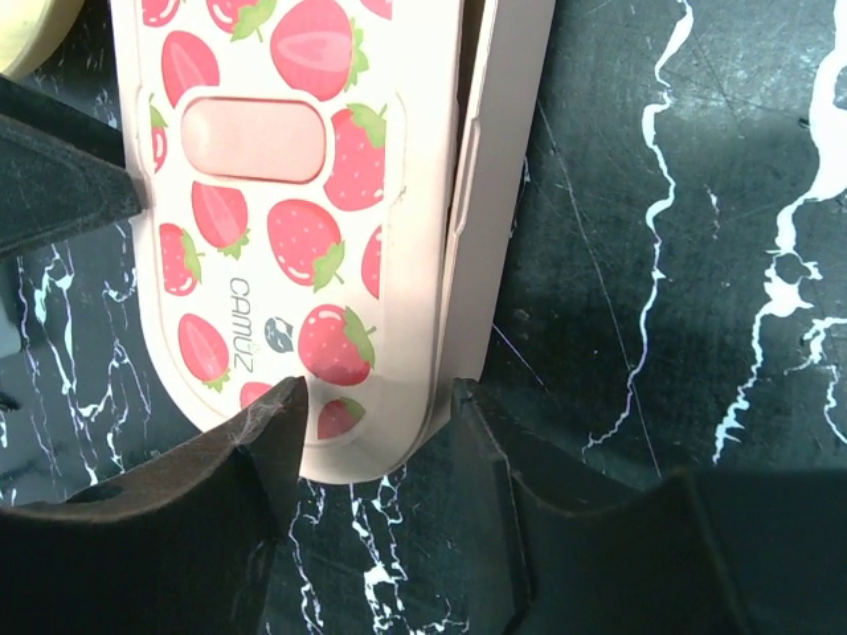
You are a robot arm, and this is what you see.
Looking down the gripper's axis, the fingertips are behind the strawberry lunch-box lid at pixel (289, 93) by 4.6 cm.
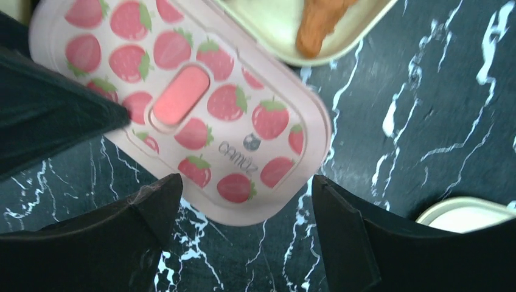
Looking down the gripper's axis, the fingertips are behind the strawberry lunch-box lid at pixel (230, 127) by 3.1 cm.
